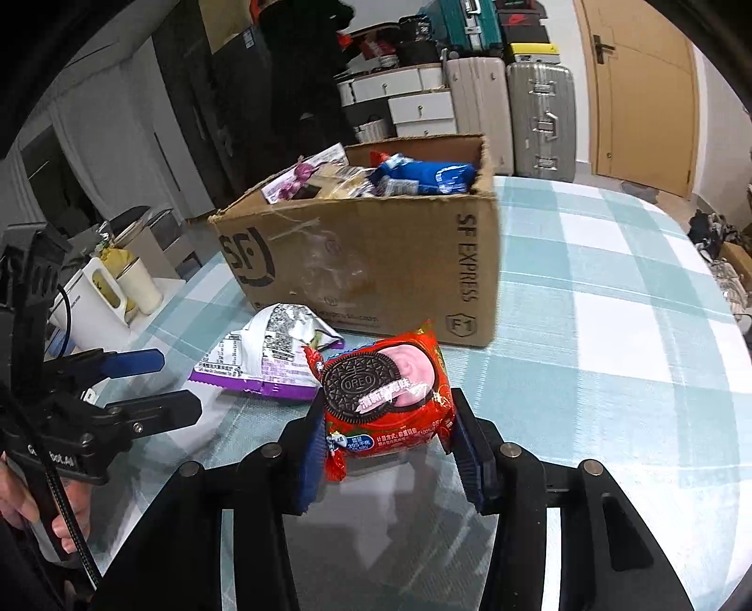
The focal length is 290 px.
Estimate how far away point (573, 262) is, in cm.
23.1
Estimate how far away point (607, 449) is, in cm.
11.8
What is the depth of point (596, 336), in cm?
17.1
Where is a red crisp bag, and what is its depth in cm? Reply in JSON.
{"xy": [387, 395], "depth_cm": 11.2}
